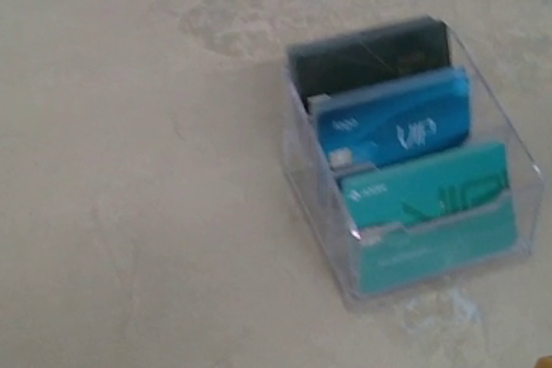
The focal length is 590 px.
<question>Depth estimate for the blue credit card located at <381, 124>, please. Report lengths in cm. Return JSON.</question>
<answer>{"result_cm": 29.9}</answer>
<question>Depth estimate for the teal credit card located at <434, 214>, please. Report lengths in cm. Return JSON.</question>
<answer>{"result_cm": 29.2}</answer>
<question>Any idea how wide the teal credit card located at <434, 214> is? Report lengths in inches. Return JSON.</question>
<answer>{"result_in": 2.3}</answer>
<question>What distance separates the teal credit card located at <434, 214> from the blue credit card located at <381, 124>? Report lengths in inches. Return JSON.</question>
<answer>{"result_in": 2.0}</answer>
